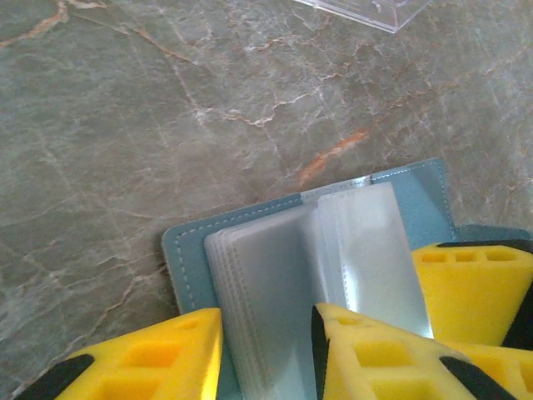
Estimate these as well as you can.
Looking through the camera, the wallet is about 10.5 cm away.
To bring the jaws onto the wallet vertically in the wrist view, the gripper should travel 1.2 cm up.
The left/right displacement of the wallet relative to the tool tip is 1.8 cm to the left.
